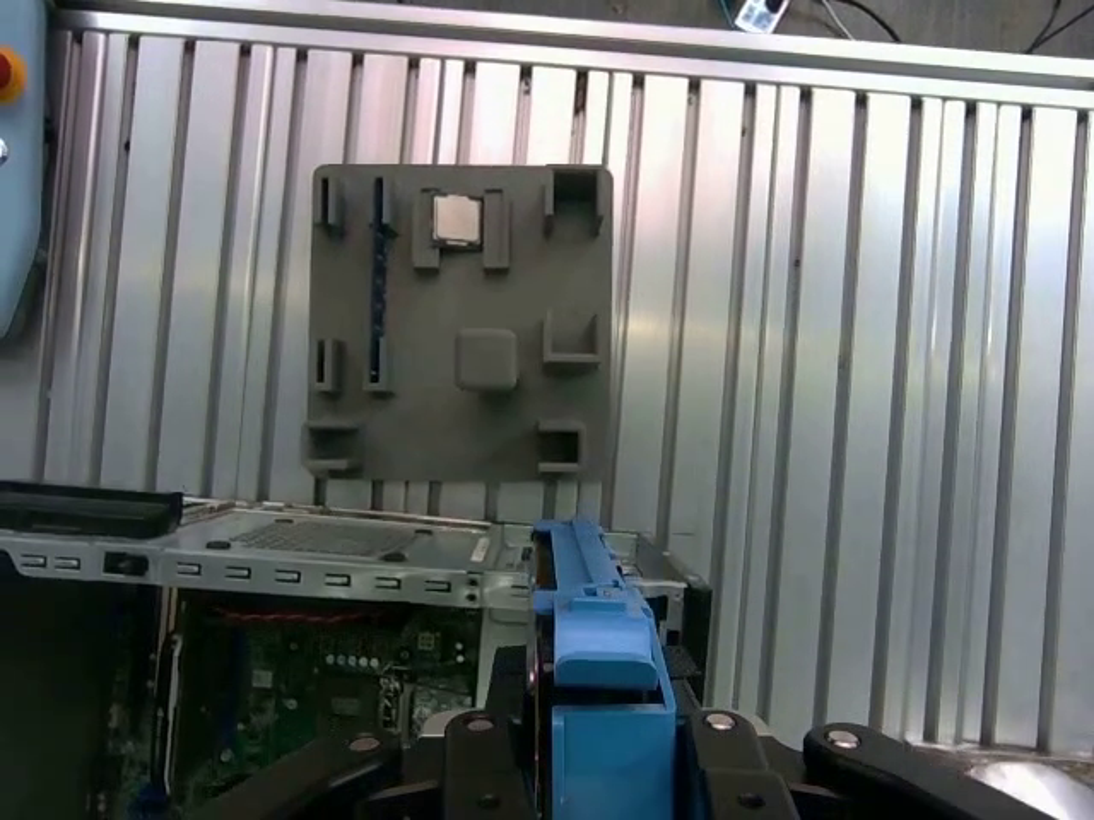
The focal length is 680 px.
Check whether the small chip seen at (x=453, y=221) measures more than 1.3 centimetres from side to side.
yes

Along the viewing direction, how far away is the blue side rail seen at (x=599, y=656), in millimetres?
122 millimetres

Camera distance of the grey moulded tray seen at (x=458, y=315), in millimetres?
464 millimetres

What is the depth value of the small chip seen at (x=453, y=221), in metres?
0.457 metres

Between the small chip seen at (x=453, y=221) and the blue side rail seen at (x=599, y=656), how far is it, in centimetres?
38.5 centimetres

